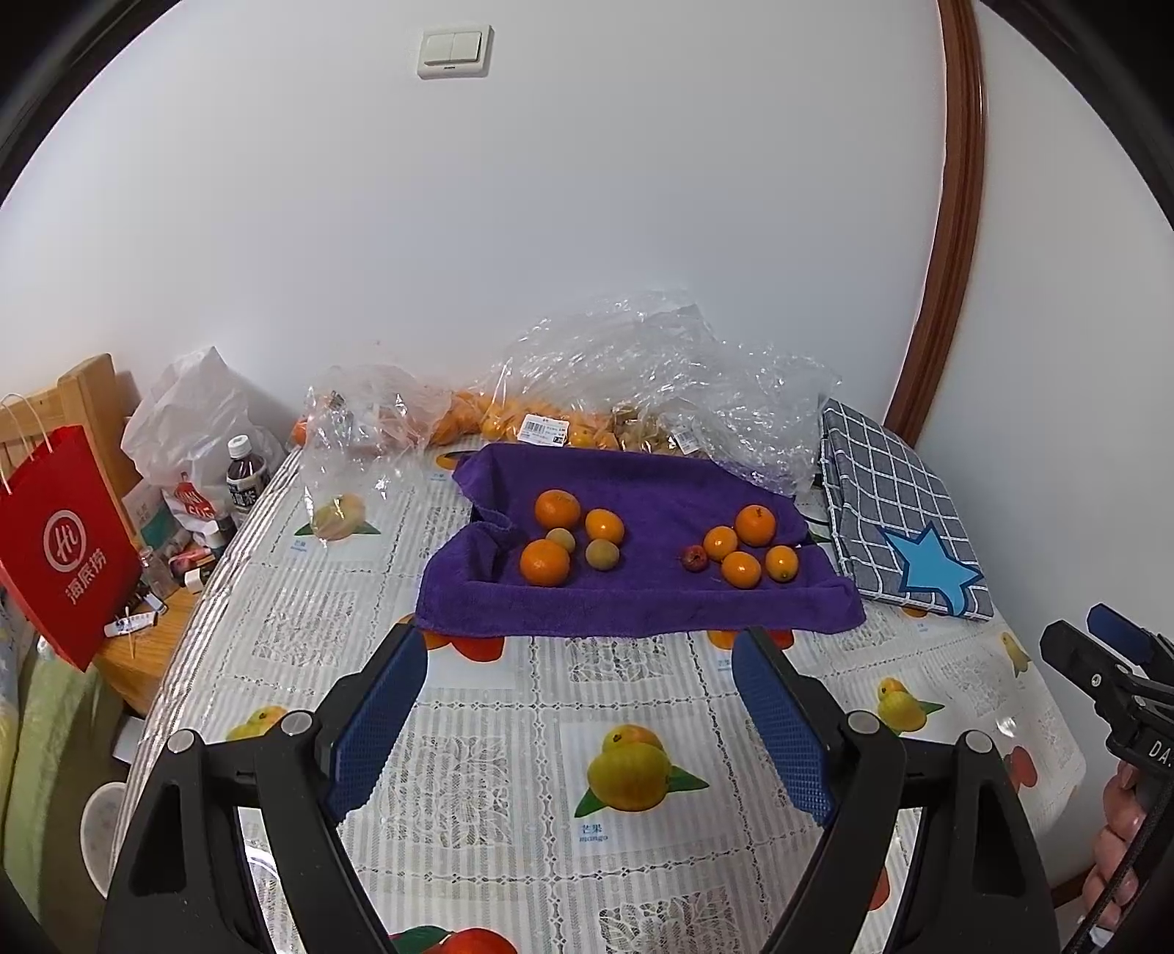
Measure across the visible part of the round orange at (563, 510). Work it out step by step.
True span ≈ 4.2 cm
Edge pixels: (534, 510), (580, 510)
Span in pixels = 580 - 534 = 46 px
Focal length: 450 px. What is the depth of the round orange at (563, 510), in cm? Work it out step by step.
Depth = focal length · true span / span in pixels = 450 · 4.2 / 46 = 41.1 cm
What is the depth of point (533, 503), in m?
0.45
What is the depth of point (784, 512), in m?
0.46
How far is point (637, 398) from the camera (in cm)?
56.6
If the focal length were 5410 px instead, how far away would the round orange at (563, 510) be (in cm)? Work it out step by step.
Depth = focal length · true span / span in pixels = 5410 · 4.2 / 46 = 494.0 cm
